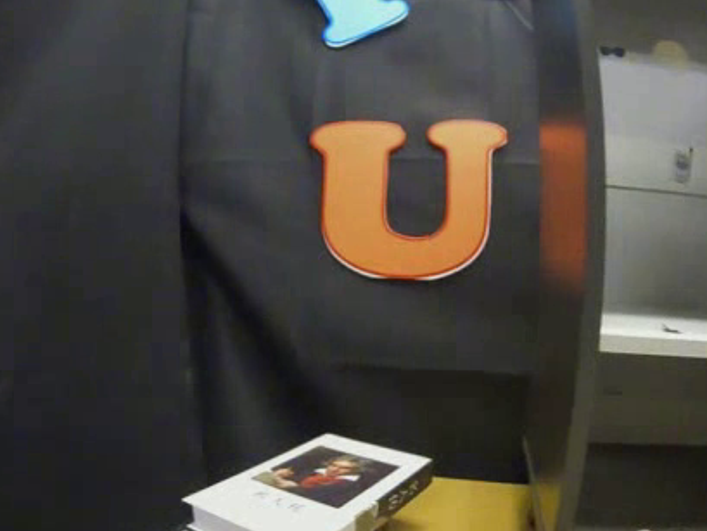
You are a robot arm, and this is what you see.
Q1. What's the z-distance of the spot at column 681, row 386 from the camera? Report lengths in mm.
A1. 569 millimetres.

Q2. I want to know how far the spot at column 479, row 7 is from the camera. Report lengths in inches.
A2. 35.2 inches.

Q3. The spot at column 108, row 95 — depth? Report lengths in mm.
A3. 796 millimetres.

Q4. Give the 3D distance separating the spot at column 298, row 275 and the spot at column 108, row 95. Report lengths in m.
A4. 0.468 metres.

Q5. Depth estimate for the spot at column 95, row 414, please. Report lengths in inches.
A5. 29.7 inches.

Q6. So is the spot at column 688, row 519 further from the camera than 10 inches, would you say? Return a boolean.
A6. True

